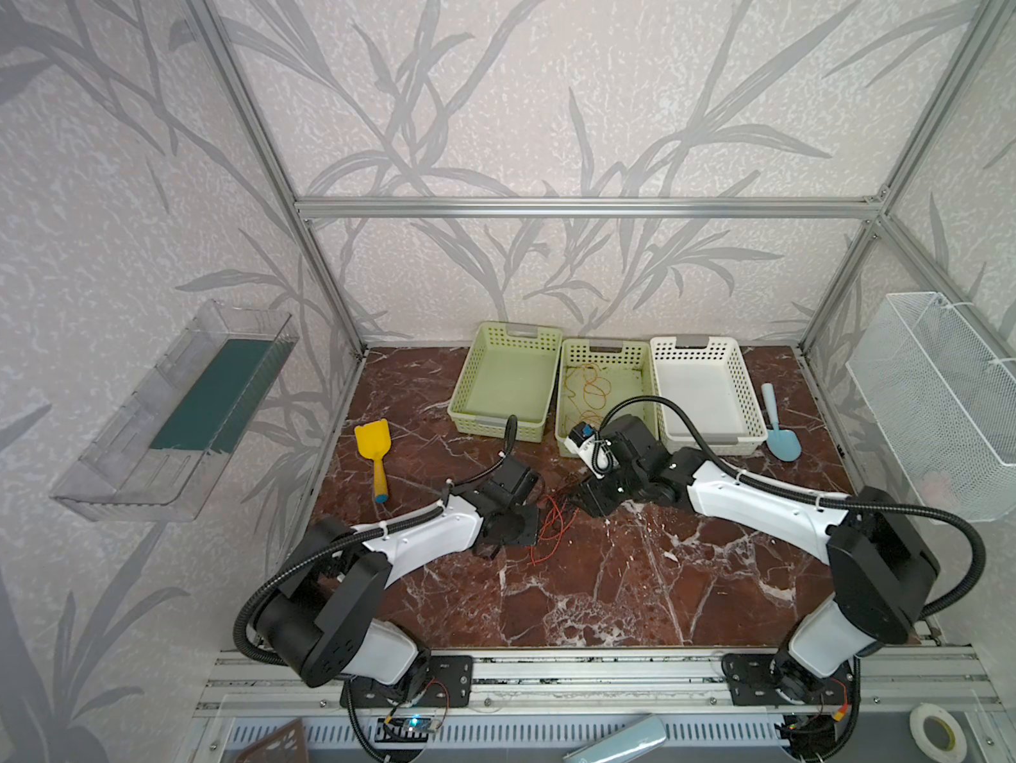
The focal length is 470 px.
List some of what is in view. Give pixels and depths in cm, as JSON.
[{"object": "white tape roll", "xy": [923, 711], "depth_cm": 72.2}, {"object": "white wire mesh basket", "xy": [974, 438], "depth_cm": 63.4}]
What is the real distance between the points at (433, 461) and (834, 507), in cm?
76.9
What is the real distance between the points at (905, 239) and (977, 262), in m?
0.155
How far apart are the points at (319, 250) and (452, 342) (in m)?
0.379
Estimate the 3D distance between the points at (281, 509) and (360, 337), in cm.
47.8
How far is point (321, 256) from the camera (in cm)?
104.3
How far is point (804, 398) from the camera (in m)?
1.140
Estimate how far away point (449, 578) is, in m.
0.859
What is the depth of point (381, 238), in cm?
103.8
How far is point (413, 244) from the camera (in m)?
1.050
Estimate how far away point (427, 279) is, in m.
1.124
